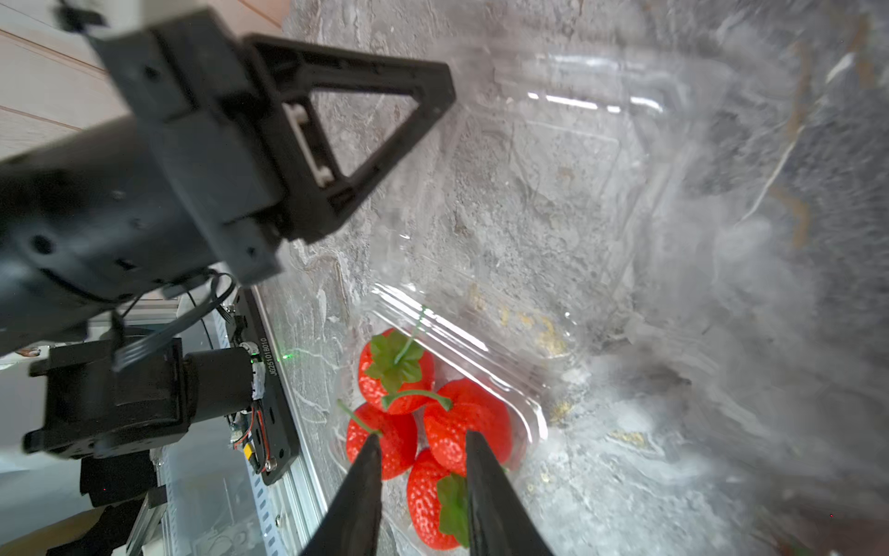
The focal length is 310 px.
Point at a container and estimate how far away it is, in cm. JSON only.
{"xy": [507, 246], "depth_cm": 16.3}
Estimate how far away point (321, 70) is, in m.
0.105
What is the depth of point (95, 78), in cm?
34.6
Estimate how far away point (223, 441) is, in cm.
40.2
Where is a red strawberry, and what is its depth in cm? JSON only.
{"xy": [384, 375], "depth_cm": 16.3}
